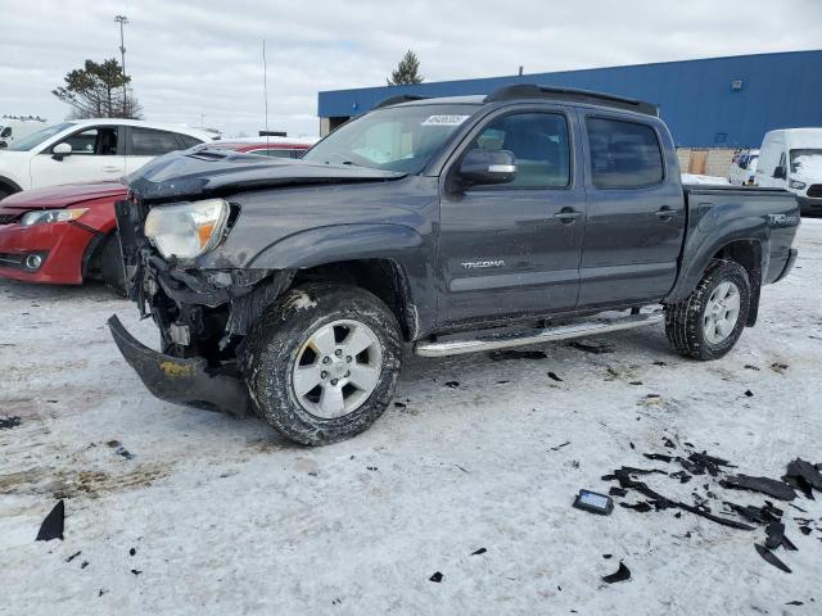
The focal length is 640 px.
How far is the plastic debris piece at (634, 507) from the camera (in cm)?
283.4
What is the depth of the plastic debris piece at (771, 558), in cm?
251.2
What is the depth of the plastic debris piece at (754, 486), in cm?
306.2
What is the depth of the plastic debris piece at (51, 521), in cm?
248.8
